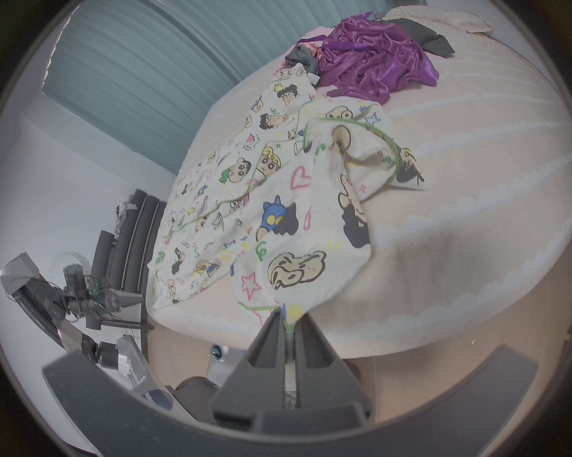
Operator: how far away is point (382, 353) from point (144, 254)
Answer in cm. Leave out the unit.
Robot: 209.9
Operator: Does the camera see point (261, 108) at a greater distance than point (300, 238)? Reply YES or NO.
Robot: YES
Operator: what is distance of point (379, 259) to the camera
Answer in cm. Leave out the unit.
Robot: 11.5
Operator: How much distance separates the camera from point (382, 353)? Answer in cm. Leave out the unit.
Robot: 9.2
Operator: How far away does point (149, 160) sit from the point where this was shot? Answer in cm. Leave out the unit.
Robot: 158.2
